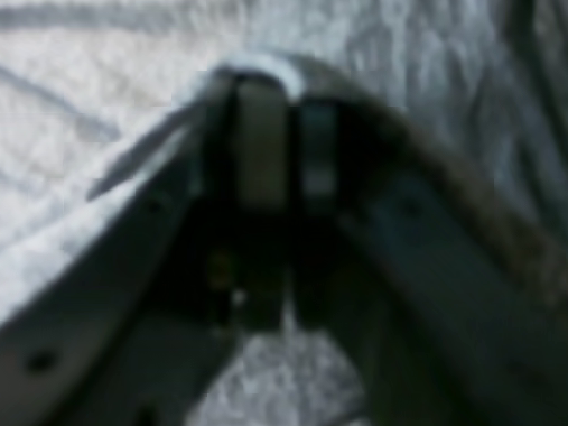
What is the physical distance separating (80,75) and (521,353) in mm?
247

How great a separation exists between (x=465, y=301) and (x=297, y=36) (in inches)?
6.81

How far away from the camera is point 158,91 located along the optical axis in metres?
0.245

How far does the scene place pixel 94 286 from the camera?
2.74 inches

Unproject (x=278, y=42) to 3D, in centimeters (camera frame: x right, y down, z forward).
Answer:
(-0.2, -6.5, 22.7)

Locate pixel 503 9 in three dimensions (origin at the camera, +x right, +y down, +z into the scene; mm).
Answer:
(70, -65, 190)

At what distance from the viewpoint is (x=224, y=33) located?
0.238 m

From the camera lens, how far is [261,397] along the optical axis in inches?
7.06

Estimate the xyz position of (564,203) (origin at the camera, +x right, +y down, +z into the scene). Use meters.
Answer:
(0.077, -0.003, 0.170)

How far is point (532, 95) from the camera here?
180 millimetres

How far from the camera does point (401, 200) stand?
8.4 cm

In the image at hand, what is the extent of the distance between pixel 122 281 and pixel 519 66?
154 mm

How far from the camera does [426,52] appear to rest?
0.198m

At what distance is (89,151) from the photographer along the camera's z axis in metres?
0.253

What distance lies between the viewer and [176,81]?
24.2 centimetres
